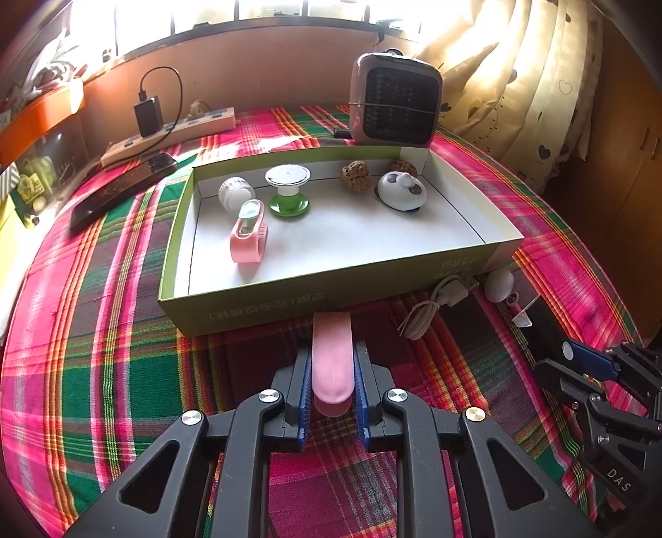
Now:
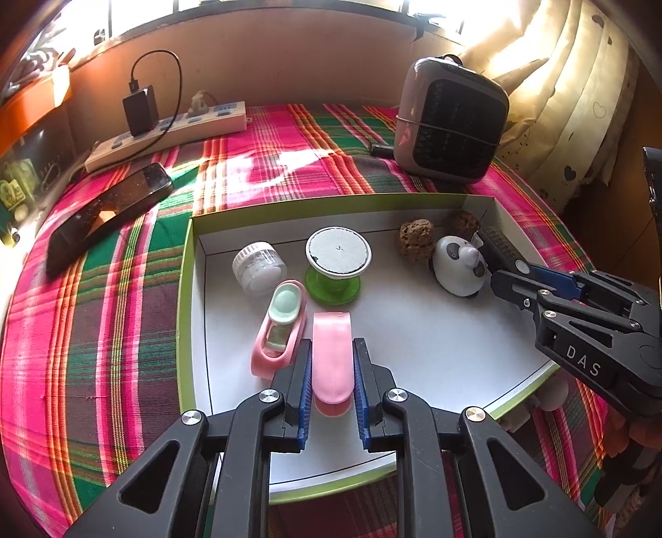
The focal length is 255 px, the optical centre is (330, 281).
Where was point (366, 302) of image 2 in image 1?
[315, 215]
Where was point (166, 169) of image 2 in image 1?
[172, 156]
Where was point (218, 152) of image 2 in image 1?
[212, 143]
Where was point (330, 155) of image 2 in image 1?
[300, 139]
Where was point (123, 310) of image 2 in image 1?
[135, 239]
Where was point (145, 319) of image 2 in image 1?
[151, 241]
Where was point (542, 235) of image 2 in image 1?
[495, 187]
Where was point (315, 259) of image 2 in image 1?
[270, 178]
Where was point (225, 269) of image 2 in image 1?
[214, 203]
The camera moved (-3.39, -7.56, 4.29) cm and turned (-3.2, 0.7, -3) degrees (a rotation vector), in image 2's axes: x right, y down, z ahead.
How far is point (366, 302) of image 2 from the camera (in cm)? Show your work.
In image 1: (315, 215)
Lens distortion: small
Without the rotation = (315, 215) rotated by (3.2, -0.7, 3) degrees = (316, 199)
Disparity in y = 199 - 302 = -103 px
Pixels from centre = 199 - 281 = -82 px
Depth = (focal length × move down - pixels from centre × move ahead) / disparity = (255 × (-7.56) - (-82) × 4.29) / (-103) = (-1927.8 - (-351.78)) / (-103) = -1576.02 / (-103) = 15.3 cm
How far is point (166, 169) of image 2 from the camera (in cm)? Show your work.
In image 1: (172, 156)
Lens distortion: too large to triangulate
Depth ≈ 22.2 cm
